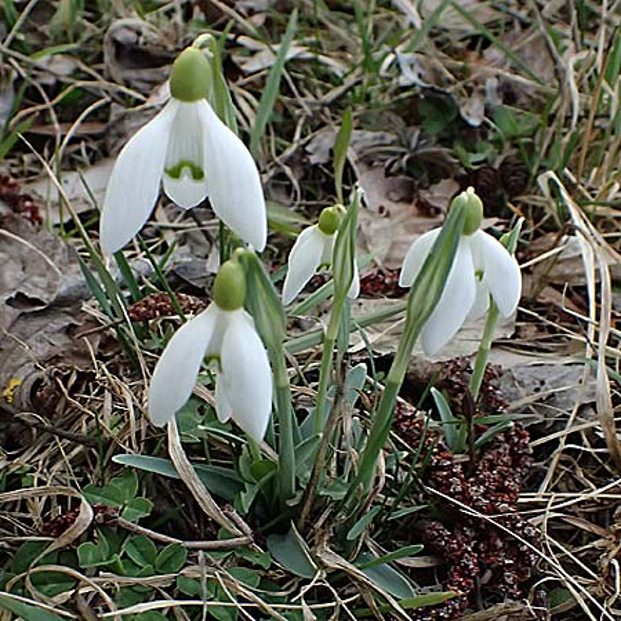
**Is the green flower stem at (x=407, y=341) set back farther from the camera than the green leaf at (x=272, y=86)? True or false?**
false

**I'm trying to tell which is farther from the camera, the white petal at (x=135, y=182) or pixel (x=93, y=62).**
pixel (x=93, y=62)

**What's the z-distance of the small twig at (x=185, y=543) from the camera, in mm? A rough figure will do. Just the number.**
291

